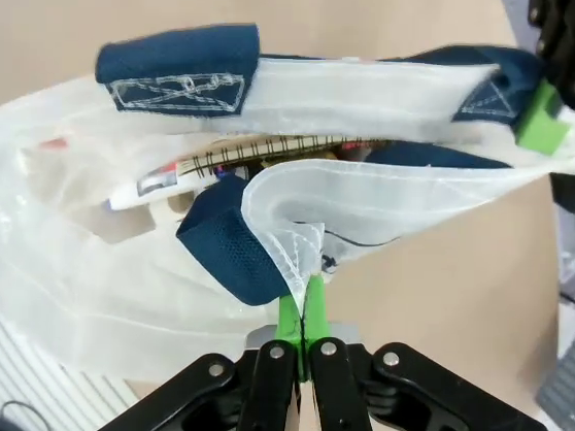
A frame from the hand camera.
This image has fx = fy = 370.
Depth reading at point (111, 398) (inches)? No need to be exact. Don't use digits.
nineteen inches
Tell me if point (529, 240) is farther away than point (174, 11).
yes
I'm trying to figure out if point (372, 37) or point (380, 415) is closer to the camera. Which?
point (380, 415)
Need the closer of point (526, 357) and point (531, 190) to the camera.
point (531, 190)
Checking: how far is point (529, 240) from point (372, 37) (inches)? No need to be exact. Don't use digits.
fourteen inches
